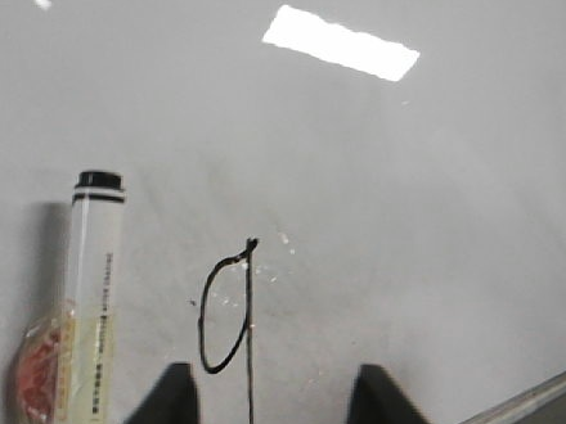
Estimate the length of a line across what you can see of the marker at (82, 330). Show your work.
Physical size ≈ 1.4 cm
Edge pixels: (64, 329), (112, 333)
Size in pixels = √((112 - 64)² + (333 - 329)²) = 48 px
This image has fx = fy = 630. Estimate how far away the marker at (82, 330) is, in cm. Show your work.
Depth = focal length · physical size / size in pixels = 630 · 1.4 / 48 = 18.4 cm
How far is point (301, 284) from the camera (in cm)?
30.4
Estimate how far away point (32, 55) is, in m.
0.204
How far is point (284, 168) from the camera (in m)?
0.296
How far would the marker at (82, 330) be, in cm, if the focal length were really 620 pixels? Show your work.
Depth = focal length · physical size / size in pixels = 620 · 1.4 / 48 = 18.1 cm
